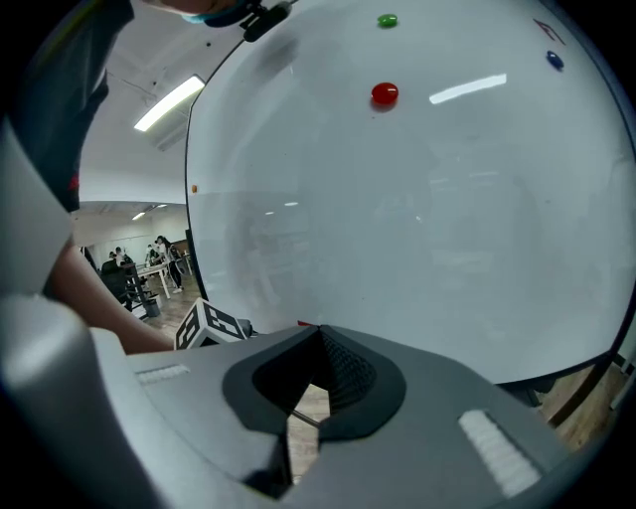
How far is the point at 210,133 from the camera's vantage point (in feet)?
1.039

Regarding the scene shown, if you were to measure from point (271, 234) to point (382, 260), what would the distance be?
0.184m

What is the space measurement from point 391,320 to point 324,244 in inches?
5.46

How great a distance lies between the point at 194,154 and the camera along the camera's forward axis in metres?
0.392

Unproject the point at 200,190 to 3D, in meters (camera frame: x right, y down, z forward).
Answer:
(-0.386, -0.199, 0.391)

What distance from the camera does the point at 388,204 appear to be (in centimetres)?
15.5

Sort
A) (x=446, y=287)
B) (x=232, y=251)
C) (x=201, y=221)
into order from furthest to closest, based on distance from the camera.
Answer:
(x=201, y=221) → (x=232, y=251) → (x=446, y=287)

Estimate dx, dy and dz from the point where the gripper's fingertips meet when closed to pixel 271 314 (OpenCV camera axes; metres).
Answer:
(-0.100, 0.086, 0.206)

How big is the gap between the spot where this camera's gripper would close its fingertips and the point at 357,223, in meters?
0.125

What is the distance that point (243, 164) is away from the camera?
260mm

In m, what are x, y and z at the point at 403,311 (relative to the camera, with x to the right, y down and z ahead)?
(0.107, 0.076, 0.170)

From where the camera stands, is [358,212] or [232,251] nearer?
[358,212]

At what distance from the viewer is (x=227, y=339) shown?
14.1cm

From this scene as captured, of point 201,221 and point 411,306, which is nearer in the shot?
point 411,306

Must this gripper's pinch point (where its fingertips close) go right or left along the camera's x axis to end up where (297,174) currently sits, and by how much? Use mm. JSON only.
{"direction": "left", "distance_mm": 25}

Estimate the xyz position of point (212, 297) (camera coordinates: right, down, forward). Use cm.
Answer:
(-42.9, 18.2, 51.2)

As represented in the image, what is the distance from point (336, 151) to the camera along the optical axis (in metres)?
0.169

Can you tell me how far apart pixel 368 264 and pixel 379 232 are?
4.3cm

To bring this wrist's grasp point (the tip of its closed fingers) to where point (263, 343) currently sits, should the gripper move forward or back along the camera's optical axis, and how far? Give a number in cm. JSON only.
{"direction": "back", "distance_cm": 3.2}

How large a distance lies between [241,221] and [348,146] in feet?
0.819

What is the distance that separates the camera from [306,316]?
0.257 meters

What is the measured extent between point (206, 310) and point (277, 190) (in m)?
0.205

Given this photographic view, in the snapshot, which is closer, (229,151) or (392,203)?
(392,203)

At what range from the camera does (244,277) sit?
1.106 ft

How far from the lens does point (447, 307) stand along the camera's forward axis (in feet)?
0.463

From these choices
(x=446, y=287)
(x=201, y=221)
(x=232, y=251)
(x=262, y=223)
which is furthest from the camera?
(x=201, y=221)

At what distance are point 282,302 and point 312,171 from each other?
0.237 m
